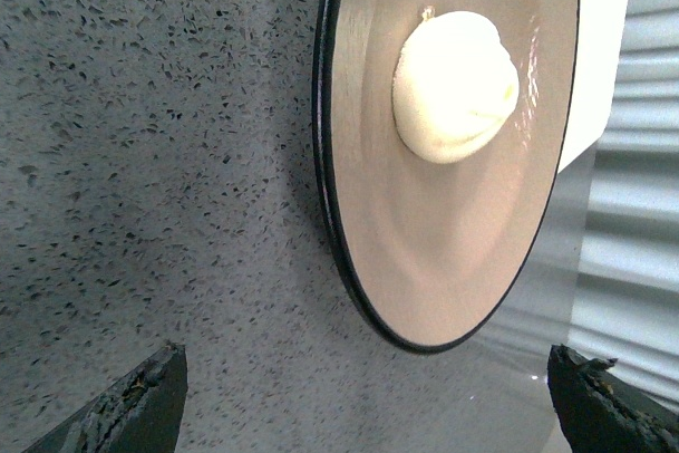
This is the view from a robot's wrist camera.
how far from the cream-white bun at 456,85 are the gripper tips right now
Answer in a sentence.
The cream-white bun at 456,85 is located 11.2cm from the end effector's fingertips.

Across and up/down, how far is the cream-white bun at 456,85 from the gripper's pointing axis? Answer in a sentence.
The alignment correction needed for the cream-white bun at 456,85 in the gripper frame is 4.0cm right and 4.4cm up.

